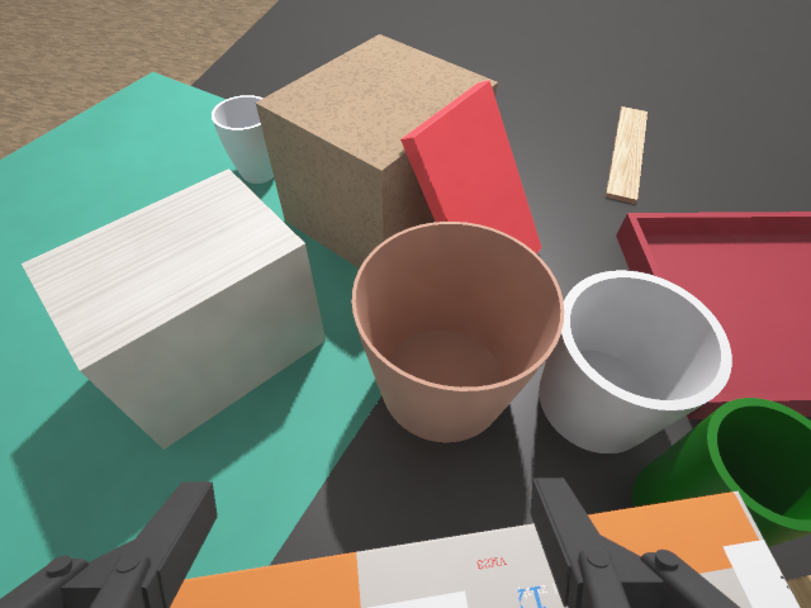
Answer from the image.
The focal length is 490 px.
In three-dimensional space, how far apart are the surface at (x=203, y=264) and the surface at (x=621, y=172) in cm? Approx. 34.3 cm.
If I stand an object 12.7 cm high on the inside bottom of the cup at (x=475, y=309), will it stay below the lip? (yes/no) No.
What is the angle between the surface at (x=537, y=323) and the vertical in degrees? Approx. 7 deg.
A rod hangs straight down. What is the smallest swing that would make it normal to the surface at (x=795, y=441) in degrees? Approx. 90 deg.
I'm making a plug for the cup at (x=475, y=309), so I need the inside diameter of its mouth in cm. Approx. 9.4 cm.
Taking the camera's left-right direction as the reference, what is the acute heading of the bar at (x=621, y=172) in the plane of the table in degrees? Approx. 70 deg.
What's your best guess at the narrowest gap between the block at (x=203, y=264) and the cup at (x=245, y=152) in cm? Approx. 8.8 cm.
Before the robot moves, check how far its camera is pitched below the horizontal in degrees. Approx. 53 deg.
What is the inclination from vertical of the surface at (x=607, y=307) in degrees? Approx. 5 deg.
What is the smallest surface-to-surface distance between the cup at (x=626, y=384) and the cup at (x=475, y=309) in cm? Approx. 0.4 cm.
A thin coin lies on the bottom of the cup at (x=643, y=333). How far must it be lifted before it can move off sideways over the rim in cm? Approx. 6.3 cm.
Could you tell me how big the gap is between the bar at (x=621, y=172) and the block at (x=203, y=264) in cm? Approx. 25.6 cm.
